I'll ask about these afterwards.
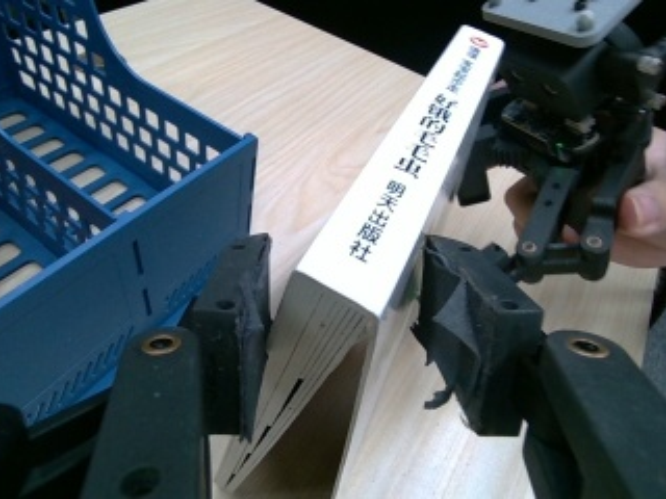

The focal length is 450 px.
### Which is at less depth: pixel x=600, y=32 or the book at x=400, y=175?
The book at x=400, y=175 is in front.

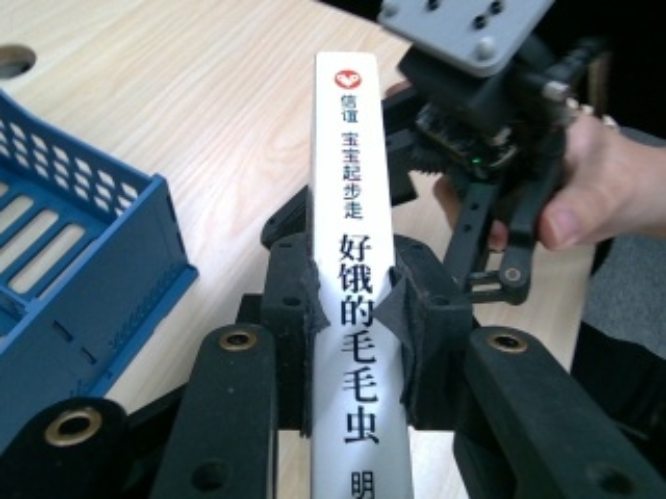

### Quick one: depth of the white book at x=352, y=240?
Roughly 10.1 cm.

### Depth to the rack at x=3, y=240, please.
Approximately 28.9 cm.

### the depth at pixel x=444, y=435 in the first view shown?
I'd say 24.8 cm.

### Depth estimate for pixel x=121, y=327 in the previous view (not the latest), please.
21.8 cm or so.

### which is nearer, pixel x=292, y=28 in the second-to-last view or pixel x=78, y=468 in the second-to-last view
pixel x=78, y=468 in the second-to-last view

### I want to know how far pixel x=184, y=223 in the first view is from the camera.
Looks like 21.8 cm.

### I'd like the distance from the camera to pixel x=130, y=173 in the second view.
Estimated at 23.0 cm.

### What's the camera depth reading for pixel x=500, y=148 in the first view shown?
Close to 23.0 cm.

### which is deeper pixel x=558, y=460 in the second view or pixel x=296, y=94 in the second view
Pixel x=296, y=94 in the second view is the more distant one.

